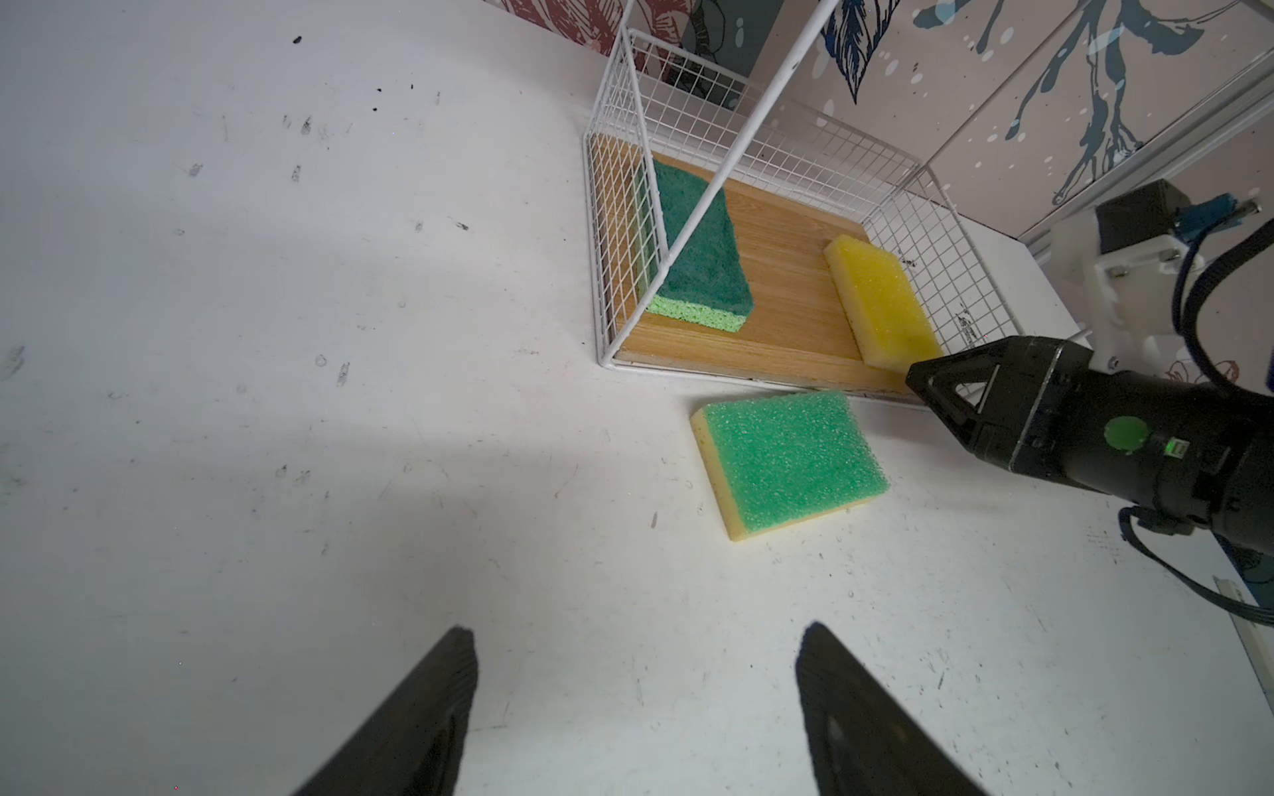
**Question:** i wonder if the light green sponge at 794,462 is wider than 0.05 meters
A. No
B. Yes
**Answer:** B

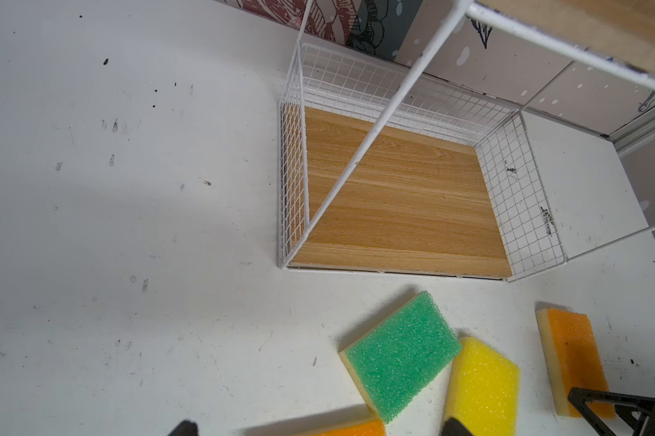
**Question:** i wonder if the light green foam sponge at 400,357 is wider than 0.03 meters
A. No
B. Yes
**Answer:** B

